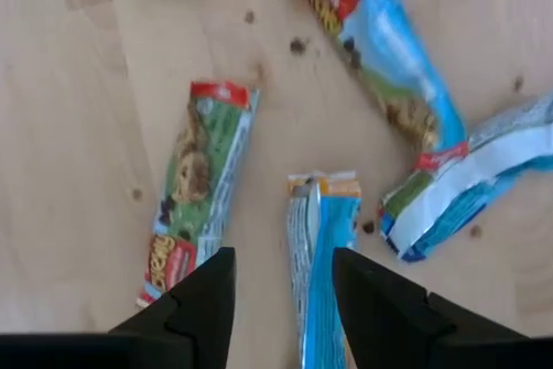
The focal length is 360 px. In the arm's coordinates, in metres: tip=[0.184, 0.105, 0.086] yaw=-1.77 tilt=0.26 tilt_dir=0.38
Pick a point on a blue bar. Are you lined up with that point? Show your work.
Blue bar: at (321, 264)
Spot straight below the gripper: (292, 216)
Gap right in the picture ≈ 0.015 m
Gap up in the picture ≈ -0.024 m
Picture right, in the arm's axes = (cos(yaw), sin(yaw)) = (cos(-1.77), sin(-1.77)) = (-0.198, -0.980)
Picture up, in the arm's axes = (-sin(yaw), cos(yaw)) = (0.980, -0.198)
Move = gap right × picture right + gap up × picture up = 0.015 × (-0.198, -0.980) + (-0.024) × (0.980, -0.198) = (-0.026, -0.010) m
Target = tip + move = (0.184, 0.105) + (-0.026, -0.010) = (0.158, 0.095) m
Distance to move = √((-0.026)² + (-0.010)²) = 0.028 m
Lined up (within 0.02 m)? 0.028 ≥ 0.02, so no
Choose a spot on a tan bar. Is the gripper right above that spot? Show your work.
Tan bar: at (190, 193)
Spot straight below the gripper: (292, 216)
Gap right in the picture ≈ -0.053 m
Gap up in the picture ≈ 0.011 m
Picture right, in the arm's axes = (cos(yaw), sin(yaw)) = (cos(-1.77), sin(-1.77)) = (-0.198, -0.980)
Picture up, in the arm's axes = (-sin(yaw), cos(yaw)) = (0.980, -0.198)
Move = gap right × picture right + gap up × picture up = -0.053 × (-0.198, -0.980) + 0.011 × (0.980, -0.198) = (0.021, 0.050) m
Target = tip + move = (0.184, 0.105) + (0.021, 0.050) = (0.205, 0.155) m
Distance to move = √(0.021² + 0.050²) = 0.054 m
Lined up (within 0.02 m)? 0.054 ≥ 0.02, so no
